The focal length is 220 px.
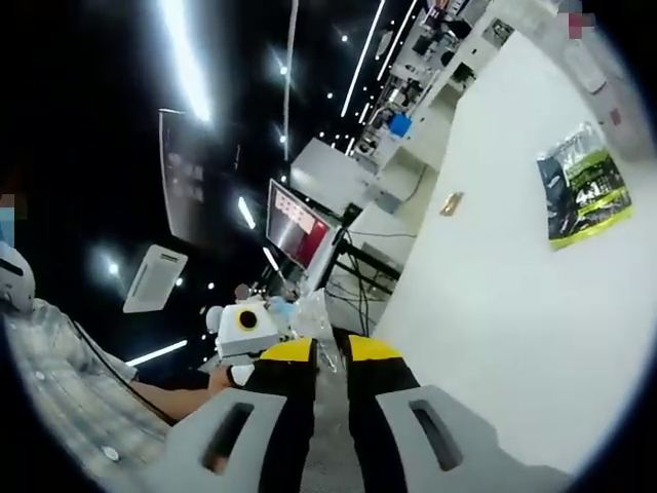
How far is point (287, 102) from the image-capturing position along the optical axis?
122.81 inches

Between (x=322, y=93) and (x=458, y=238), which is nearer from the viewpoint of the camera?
(x=458, y=238)

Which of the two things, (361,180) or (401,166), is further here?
(361,180)

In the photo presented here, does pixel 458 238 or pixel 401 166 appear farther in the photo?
pixel 401 166

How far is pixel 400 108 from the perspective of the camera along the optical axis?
5028 mm

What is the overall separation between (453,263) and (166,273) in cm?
296.0

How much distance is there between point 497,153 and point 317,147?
203.94 inches

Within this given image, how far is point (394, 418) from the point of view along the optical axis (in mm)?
46

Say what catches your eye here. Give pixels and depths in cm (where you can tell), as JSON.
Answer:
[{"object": "bottles", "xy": [590, 67]}, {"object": "translucent sachet", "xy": [311, 314]}, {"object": "monitor", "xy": [293, 221], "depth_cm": 67.5}, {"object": "pouch", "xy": [575, 195]}]

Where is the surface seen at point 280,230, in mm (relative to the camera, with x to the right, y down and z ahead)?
(-179, -44, 766)

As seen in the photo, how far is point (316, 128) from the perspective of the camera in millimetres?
4912

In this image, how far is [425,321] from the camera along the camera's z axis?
12.08 inches

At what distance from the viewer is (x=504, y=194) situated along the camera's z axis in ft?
0.836

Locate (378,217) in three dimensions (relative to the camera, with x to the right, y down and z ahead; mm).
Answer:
(472, -254, 2111)

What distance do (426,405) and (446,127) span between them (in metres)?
2.858

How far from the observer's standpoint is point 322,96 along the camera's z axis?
4056mm

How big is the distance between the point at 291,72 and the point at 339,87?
2106 millimetres

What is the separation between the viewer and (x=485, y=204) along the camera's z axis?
30.0cm
